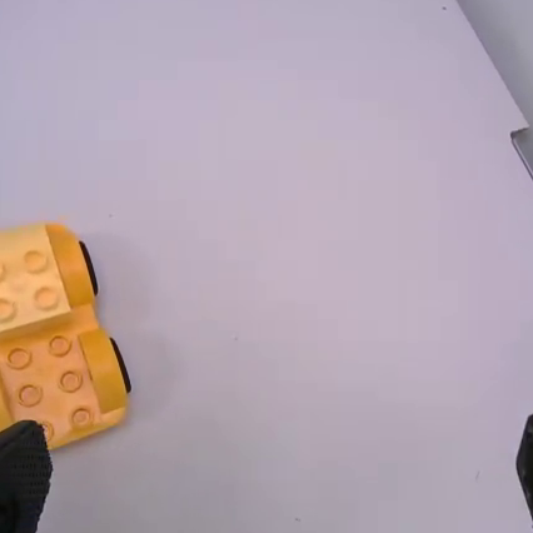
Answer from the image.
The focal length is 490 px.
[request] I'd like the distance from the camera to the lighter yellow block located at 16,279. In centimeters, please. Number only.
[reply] 19.1
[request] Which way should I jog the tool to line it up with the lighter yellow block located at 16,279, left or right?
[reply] left
